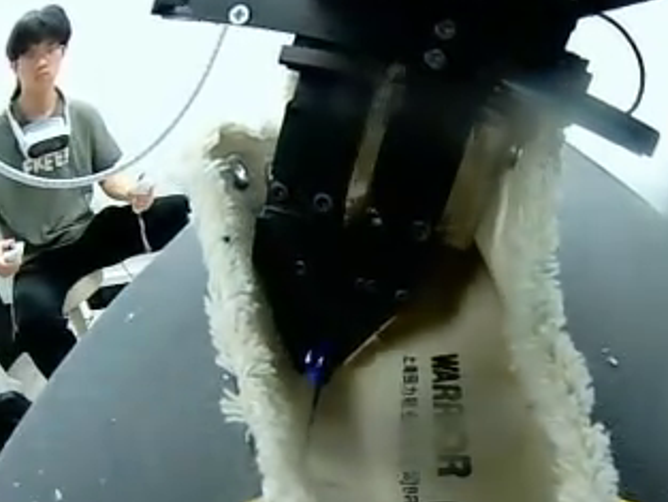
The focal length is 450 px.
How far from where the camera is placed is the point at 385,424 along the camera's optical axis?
113mm

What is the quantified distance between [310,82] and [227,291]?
5.3 centimetres

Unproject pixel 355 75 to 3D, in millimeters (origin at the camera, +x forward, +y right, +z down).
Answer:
(102, 3, -42)

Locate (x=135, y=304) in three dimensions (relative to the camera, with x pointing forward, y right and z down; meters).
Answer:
(0.260, -0.125, 0.026)

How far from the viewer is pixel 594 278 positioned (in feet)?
0.676

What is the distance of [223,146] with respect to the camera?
0.118m

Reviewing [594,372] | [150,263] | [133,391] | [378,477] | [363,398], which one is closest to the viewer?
[378,477]

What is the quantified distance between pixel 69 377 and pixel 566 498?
0.232 meters

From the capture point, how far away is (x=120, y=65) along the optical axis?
4.955 ft

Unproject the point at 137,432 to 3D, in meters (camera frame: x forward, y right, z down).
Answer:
(0.157, -0.082, 0.066)

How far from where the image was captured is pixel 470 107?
9.8 centimetres

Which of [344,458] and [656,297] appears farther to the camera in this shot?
[656,297]

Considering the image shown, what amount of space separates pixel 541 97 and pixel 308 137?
0.056 meters

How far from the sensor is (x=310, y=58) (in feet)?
0.330

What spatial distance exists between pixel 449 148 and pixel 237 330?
0.063 m

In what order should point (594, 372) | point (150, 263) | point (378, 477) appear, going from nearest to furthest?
point (378, 477) < point (594, 372) < point (150, 263)

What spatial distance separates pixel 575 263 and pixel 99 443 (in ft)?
0.824

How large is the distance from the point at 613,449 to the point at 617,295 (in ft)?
0.338

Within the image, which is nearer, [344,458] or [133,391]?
[344,458]

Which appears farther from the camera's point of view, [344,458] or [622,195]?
[622,195]

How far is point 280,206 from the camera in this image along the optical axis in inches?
4.63

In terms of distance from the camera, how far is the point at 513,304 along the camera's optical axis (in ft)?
0.303

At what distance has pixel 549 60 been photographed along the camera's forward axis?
3.54 inches
